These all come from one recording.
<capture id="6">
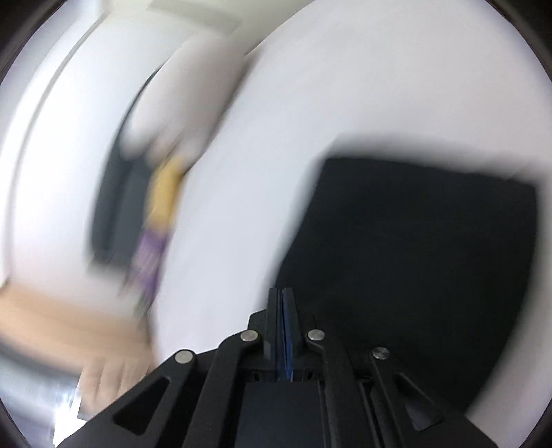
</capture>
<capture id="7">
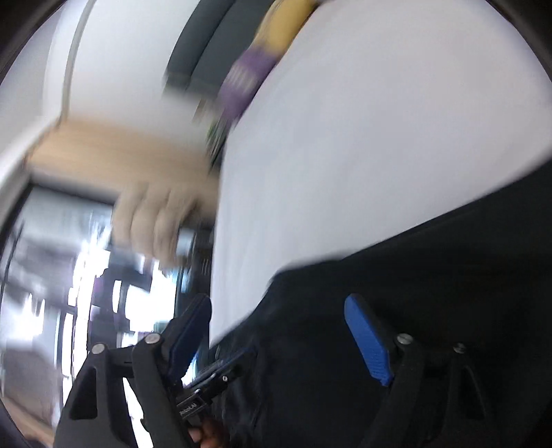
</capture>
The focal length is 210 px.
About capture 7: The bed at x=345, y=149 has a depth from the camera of 8.5 inches.
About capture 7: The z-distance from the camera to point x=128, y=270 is 82.4 inches.
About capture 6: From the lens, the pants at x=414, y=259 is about 4.2 inches away.
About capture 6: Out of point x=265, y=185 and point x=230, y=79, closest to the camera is point x=265, y=185.
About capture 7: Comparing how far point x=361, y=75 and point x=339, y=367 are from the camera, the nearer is point x=339, y=367.
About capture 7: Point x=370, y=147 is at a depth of 7.1 inches.
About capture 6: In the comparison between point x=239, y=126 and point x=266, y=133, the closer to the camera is point x=266, y=133.
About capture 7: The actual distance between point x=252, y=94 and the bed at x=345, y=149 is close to 33.9 inches.
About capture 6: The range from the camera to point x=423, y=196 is 4.3 inches.
